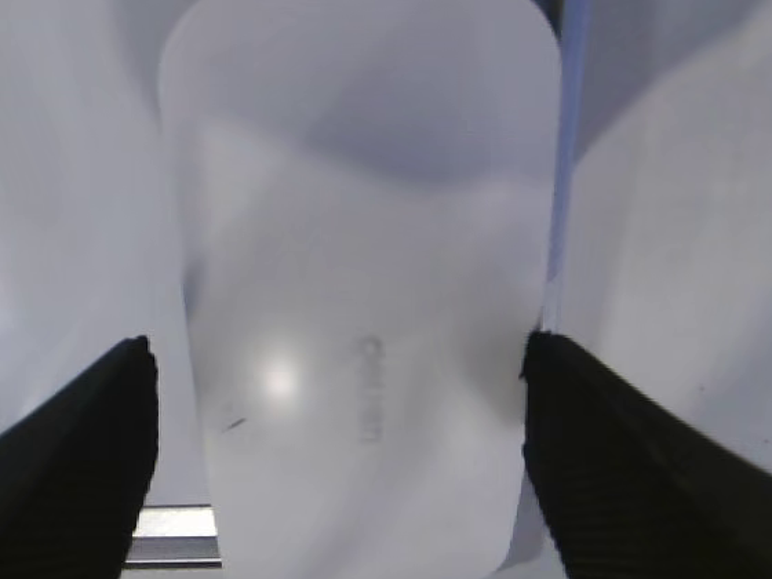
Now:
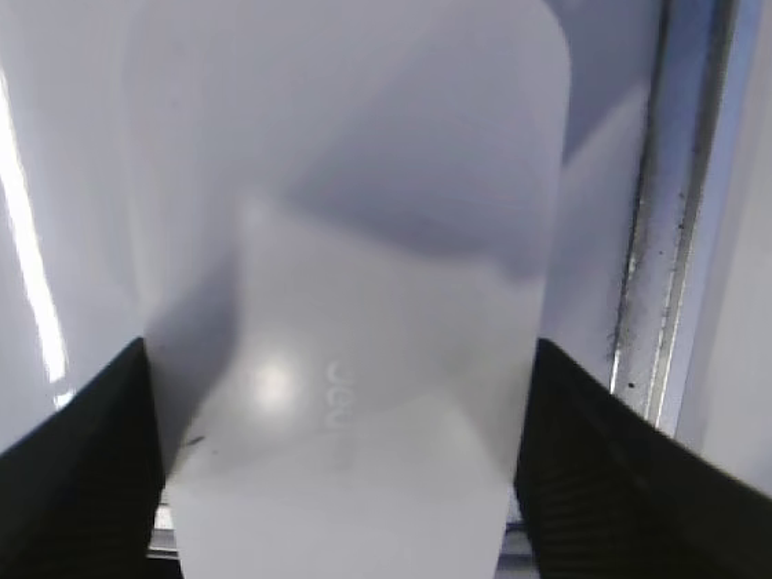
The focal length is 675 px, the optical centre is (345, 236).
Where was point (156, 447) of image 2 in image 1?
on the gripper
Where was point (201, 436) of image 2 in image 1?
moved
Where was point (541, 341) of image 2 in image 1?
on the gripper
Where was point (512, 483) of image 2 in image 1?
on the gripper
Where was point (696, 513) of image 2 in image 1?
on the gripper
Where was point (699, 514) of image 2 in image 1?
on the gripper
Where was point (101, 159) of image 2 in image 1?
out of view
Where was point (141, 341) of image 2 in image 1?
on the gripper
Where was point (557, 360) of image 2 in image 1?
on the gripper
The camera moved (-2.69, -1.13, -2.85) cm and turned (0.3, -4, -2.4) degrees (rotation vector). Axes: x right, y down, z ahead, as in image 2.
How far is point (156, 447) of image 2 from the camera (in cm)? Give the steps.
Match in image 1: it moves with the camera, so can't triangulate
Depth ≈ 10.6 cm
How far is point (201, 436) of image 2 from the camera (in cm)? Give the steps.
Match in image 1: it moved, so can't triangulate
Depth ≈ 11.1 cm
